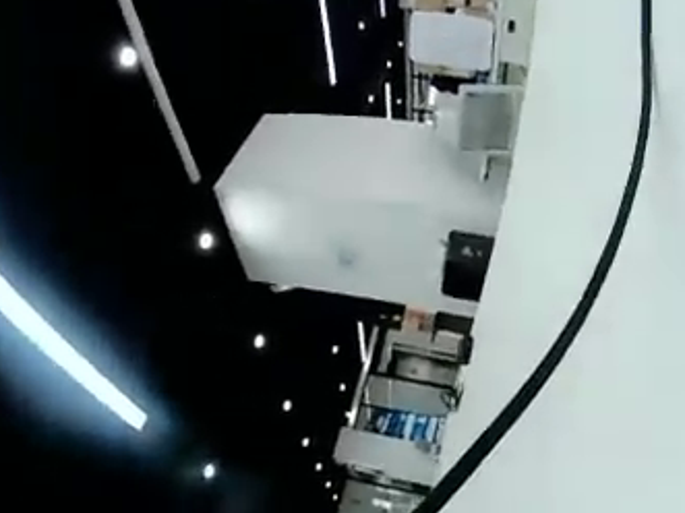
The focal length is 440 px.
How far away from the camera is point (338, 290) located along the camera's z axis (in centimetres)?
343.9

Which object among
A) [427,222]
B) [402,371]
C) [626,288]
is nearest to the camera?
[626,288]

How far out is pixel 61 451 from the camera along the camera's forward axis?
2262 mm

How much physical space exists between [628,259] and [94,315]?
10.054 ft

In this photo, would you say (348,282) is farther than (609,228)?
Yes

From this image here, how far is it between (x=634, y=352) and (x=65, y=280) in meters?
2.900

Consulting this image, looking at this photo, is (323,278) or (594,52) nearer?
(594,52)

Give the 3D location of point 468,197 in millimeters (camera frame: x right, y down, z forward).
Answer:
(779, -391, 2648)

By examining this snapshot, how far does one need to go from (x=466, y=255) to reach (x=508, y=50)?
119.7 cm

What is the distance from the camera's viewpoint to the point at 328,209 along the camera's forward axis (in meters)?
2.897

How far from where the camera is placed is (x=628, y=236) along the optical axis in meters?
0.225

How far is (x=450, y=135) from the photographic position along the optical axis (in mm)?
2317

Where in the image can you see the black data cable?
(570, 321)

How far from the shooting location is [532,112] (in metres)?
0.666

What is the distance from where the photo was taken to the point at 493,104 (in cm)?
209.9

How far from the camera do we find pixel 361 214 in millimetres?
2838

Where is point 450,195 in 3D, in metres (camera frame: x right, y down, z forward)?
(0.666, -0.400, 2.676)

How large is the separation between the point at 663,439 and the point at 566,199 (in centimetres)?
30.2
